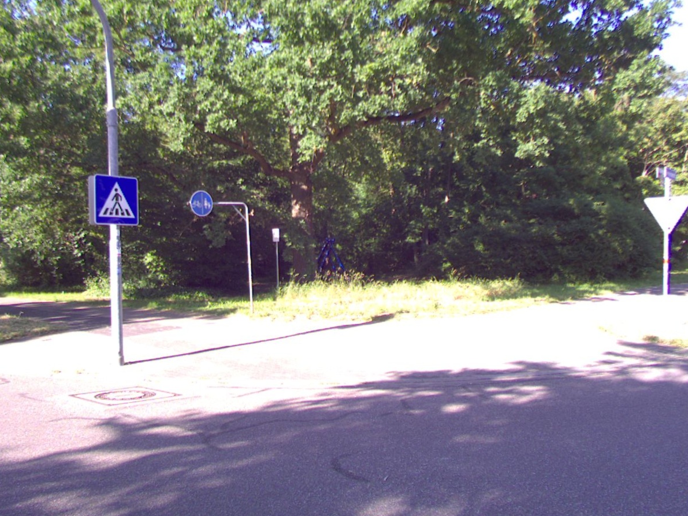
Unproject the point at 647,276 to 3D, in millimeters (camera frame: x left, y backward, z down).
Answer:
(-14189, -28821, 835)

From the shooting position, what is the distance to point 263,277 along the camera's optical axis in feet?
148

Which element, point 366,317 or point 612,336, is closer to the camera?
point 612,336

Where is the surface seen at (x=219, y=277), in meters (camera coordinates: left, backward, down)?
(4.88, -22.12, 0.74)

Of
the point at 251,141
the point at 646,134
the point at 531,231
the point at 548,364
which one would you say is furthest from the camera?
the point at 646,134

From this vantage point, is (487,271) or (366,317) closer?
(366,317)

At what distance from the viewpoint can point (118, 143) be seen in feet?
58.9

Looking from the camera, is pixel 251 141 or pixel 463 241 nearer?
pixel 251 141

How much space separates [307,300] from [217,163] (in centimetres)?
900

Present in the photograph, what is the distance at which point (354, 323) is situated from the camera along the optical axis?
13.4m

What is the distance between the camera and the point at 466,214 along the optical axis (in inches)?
1321

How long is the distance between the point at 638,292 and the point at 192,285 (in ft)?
58.4

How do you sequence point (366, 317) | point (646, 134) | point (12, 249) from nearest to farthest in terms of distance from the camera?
1. point (366, 317)
2. point (12, 249)
3. point (646, 134)

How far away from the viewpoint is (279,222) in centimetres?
2247

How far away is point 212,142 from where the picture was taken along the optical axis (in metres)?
23.2

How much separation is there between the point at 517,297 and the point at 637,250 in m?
12.0

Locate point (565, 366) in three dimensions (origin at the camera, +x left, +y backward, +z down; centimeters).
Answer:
(-327, -899, 157)

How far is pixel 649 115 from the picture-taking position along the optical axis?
17555mm

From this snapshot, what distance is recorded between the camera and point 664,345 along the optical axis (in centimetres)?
1104

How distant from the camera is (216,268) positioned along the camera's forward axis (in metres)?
22.6

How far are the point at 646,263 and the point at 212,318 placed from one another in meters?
22.8

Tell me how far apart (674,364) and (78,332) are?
11406 millimetres

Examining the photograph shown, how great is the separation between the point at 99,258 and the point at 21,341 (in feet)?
116
